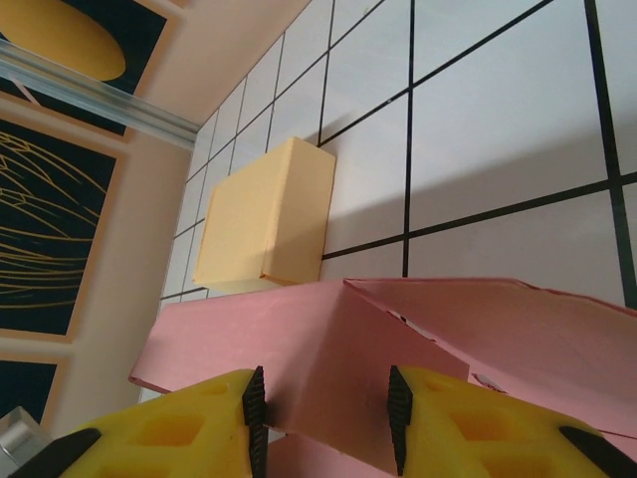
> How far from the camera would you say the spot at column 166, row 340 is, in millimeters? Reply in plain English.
Seen from the camera, the spot at column 166, row 340 lies at a depth of 188 mm.
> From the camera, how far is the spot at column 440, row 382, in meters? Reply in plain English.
In this image, the depth of the spot at column 440, row 382 is roughly 0.079 m.
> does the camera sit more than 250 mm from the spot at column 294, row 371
Nope
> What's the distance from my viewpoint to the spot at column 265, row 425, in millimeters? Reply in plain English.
Along the camera's viewing axis, the spot at column 265, row 425 is 100 mm out.
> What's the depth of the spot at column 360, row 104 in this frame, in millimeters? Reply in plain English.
The spot at column 360, row 104 lies at roughly 292 mm from the camera.
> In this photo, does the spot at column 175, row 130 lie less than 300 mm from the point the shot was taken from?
Nope
